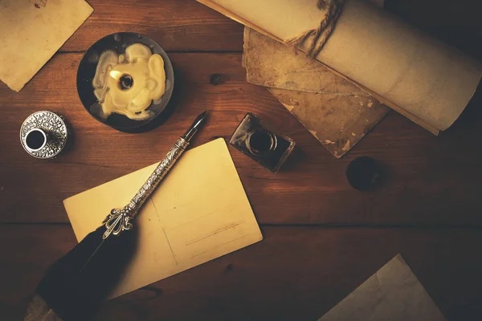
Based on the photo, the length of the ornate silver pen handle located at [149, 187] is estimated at 0.129 metres.
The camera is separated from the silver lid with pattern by 0.387 metres.
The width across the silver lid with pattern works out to 0.040 metres.
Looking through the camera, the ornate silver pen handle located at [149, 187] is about 0.388 metres away.
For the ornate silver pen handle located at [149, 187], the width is 0.010 metres.
